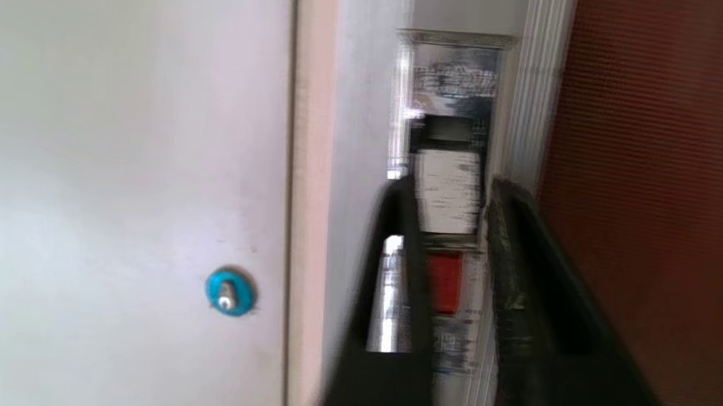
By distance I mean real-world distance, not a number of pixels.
The Euclidean distance from the spot at (99,24) to the spot at (135,380) measures 34.6 centimetres.
Of the spot at (135,380) and the spot at (104,165), the shallower in depth is the spot at (104,165).
The range from the camera to the spot at (160,63) is 44.0 centimetres.
